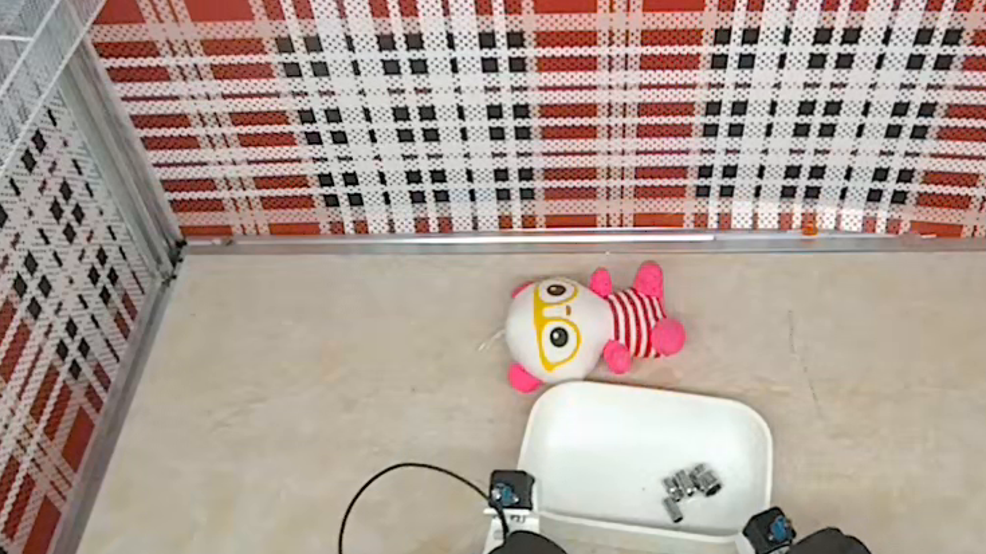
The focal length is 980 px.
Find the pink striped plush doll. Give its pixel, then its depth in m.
(558, 329), 1.053 m
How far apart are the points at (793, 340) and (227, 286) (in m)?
0.697
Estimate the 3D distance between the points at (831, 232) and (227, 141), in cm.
75.9
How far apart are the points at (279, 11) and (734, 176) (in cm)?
56.9
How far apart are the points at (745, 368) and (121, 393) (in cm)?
72.8
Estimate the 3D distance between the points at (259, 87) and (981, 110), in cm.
83.1
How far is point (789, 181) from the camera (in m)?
1.247
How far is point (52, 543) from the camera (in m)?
1.028
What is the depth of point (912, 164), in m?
1.215
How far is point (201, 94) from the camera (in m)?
1.113
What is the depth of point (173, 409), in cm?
108.3
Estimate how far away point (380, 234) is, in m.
1.293
